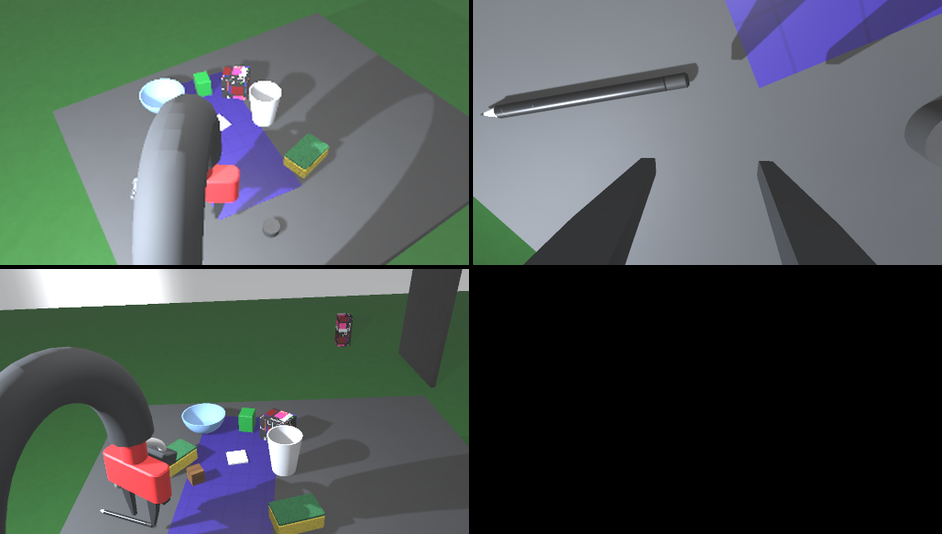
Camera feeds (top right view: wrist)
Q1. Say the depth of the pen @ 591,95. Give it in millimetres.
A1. 141 mm or so.

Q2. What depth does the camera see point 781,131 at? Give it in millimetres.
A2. Roughly 156 mm from the viewpoint.

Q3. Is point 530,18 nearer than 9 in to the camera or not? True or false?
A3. true

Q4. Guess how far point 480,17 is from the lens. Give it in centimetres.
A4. The depth is 13.2 cm.

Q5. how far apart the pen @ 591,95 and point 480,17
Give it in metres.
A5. That's roughly 0.071 m.

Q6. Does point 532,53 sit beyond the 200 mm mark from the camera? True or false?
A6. false

